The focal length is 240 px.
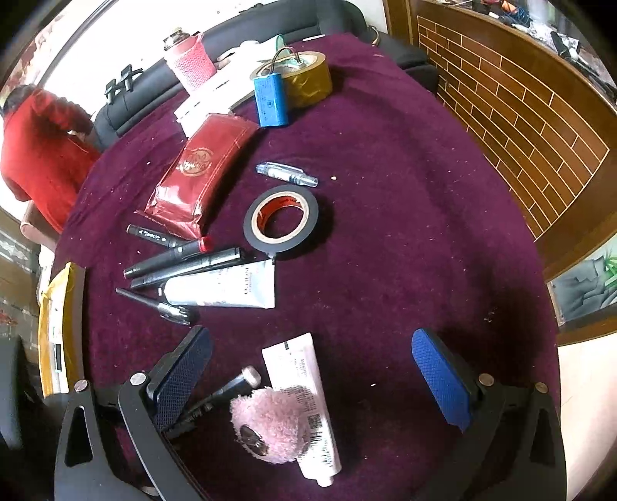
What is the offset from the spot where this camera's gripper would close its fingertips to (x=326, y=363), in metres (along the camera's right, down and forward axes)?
(0.010, 0.029, 0.011)

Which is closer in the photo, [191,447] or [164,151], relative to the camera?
[191,447]

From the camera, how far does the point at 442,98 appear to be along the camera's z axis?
720 millimetres

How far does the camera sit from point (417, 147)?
0.598 ft

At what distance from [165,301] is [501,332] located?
0.868ft

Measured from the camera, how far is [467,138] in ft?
0.561

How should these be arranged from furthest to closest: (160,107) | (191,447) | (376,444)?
1. (160,107)
2. (191,447)
3. (376,444)

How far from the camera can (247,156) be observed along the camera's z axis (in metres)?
0.237

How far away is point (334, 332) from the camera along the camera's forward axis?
14.7 cm

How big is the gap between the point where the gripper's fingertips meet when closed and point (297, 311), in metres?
0.031

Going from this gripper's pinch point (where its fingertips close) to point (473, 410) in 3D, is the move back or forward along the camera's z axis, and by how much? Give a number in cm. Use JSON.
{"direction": "back", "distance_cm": 7.9}

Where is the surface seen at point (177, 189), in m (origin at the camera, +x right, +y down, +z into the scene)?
(-0.131, -0.072, 0.203)

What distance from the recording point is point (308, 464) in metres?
0.102

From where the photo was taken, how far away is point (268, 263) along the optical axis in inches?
6.94

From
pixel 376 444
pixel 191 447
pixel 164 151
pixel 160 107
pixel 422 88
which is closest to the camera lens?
pixel 376 444

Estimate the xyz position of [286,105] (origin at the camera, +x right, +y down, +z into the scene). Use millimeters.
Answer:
(-25, -177, 225)

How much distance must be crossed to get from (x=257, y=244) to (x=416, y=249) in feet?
0.371

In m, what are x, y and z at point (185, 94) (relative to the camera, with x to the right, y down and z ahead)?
(-0.300, -0.403, 0.409)

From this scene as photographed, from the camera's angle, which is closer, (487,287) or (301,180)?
(487,287)

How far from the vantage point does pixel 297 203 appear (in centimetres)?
18.8

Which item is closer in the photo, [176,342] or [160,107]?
[176,342]

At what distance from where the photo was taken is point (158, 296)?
195 millimetres

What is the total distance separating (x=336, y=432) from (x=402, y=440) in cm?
4.4

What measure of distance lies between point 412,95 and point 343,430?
328 mm

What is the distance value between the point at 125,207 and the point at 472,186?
0.448 metres

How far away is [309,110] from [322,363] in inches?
10.54

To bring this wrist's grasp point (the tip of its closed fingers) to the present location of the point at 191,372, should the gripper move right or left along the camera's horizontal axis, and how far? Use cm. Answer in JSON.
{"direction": "left", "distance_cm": 5.0}
